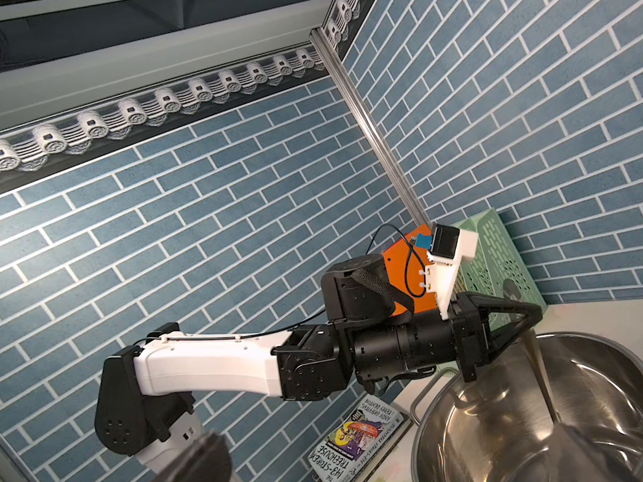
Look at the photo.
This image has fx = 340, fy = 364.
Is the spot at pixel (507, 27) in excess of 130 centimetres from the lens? No
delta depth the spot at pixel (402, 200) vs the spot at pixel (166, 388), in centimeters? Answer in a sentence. Relative to the spot at pixel (166, 388), the spot at pixel (402, 200) is further back by 57.0 centimetres.
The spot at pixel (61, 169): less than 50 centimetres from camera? No
